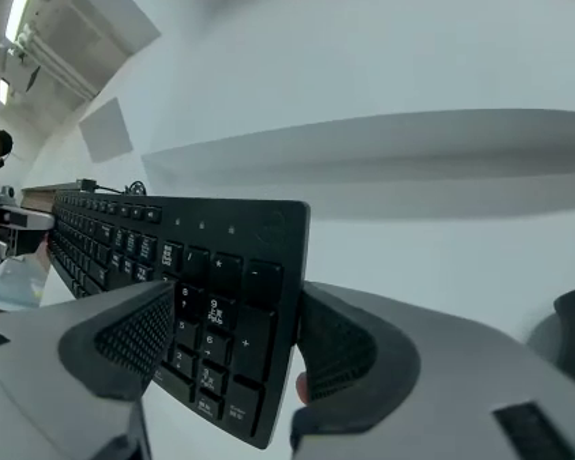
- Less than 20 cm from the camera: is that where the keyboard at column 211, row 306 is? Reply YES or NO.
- YES
